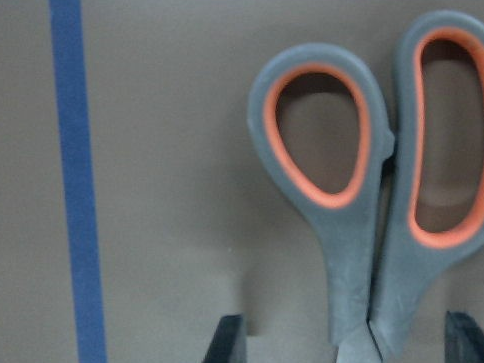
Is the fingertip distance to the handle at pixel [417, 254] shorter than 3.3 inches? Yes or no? yes
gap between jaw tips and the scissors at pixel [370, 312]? 0.7 inches
